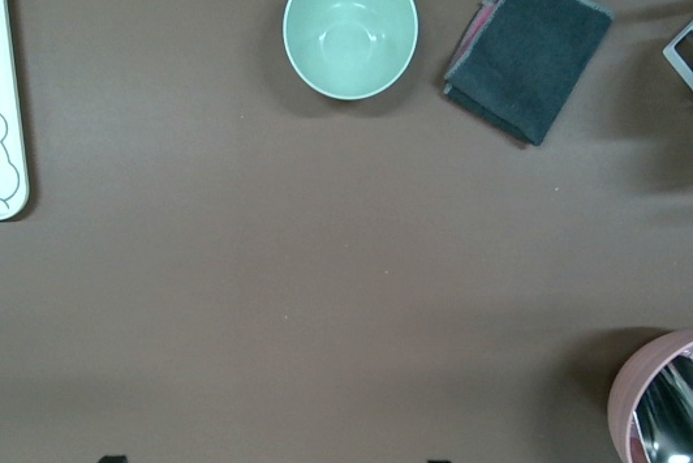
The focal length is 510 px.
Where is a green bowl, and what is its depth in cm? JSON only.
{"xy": [351, 24], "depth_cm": 47.6}
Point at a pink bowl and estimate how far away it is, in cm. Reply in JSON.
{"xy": [651, 358], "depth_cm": 47.4}
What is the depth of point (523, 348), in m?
0.550
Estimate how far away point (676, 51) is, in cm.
49.3
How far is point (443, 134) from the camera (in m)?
0.509
